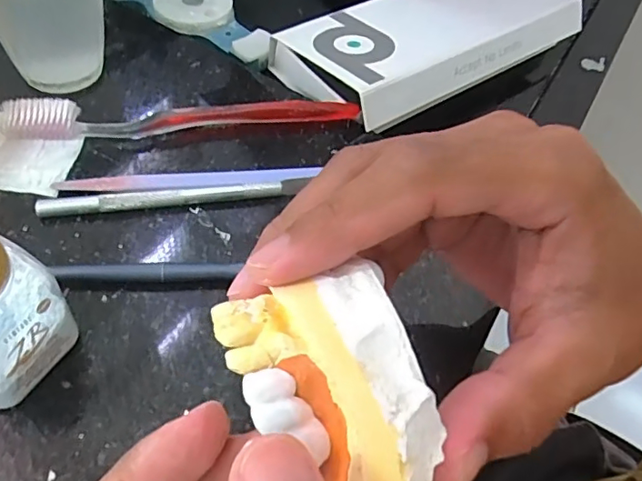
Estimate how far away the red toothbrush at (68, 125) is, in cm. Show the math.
Edges: (2, 118), (355, 118)
Real size across the view ≈ 19.2 cm
Size in the image = 355 - 2 = 353 px
Focal length ≈ 550 px
Depth = focal length · real size / size in the image = 550 · 19.2 / 353 = 29.9 cm
